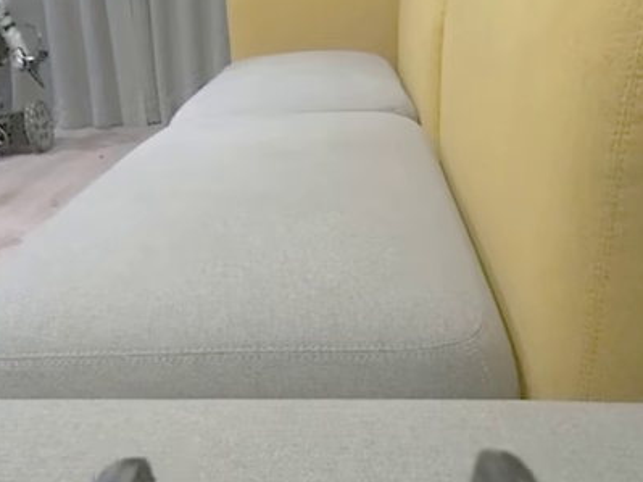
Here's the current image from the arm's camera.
> Guess how far the surface at (339, 189) is from the lens. Use centimeters.
104.2
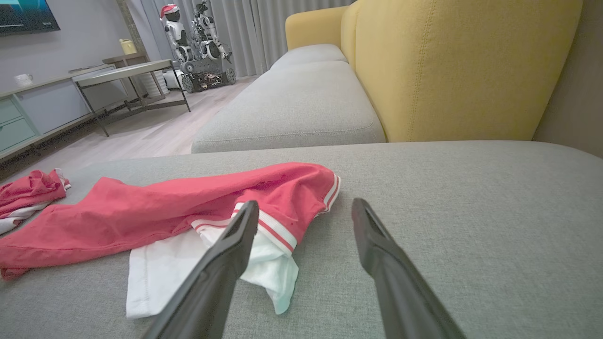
> Guess how far the yellow backrest near (447, 66) is from the lens. Use centimeters.
44.2
